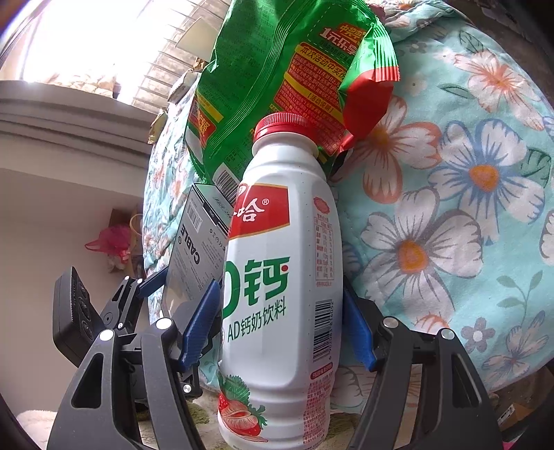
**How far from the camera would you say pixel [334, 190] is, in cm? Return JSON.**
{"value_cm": 12.9}

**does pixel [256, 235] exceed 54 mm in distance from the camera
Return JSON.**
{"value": true}

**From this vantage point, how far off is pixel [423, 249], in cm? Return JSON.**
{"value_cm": 9.0}

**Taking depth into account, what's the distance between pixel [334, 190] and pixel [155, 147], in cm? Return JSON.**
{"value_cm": 47.1}

